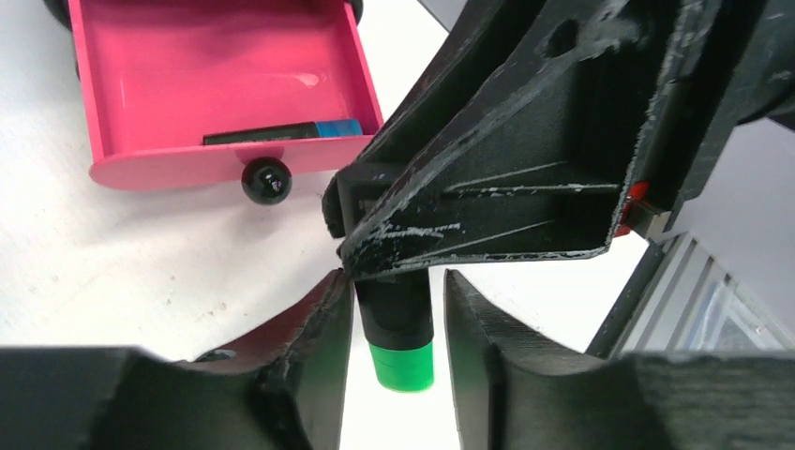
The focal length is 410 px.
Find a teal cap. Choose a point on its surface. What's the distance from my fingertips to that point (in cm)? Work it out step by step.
Where the fingertips would meet: at (399, 280), depth: about 14.9 cm
Teal cap: at (404, 366), depth: about 15.1 cm
Ahead = object depth - fingertip depth = 15.1 - 14.9 = 0.2 cm
Right of the fingertips: about 0.2 cm
Down from the fingertips: about 3.2 cm
Straight-line distance = sqrt(ahead^2 + right^2 + down^2) = sqrt(0.2^2 + 0.2^2 + 3.2^2) = 3.2 cm
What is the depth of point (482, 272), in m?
0.374
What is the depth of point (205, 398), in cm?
4.5
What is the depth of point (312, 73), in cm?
30.9
